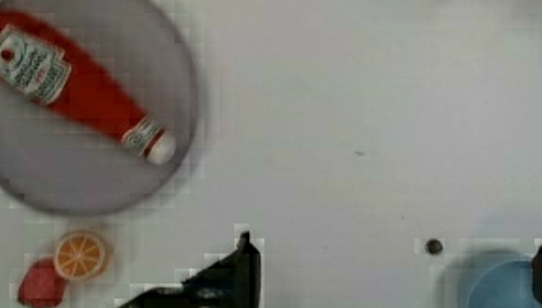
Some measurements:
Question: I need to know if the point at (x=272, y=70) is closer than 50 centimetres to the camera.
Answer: no

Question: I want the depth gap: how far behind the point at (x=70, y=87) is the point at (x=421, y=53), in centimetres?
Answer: Close to 8.8 centimetres.

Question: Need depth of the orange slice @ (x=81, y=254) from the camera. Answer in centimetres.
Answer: About 55.2 centimetres from the camera.

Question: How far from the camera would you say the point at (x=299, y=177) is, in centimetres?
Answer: I'd estimate 61.1 centimetres.

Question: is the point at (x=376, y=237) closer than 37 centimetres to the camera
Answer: no

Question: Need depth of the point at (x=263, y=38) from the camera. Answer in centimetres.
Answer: Its depth is about 61.4 centimetres.

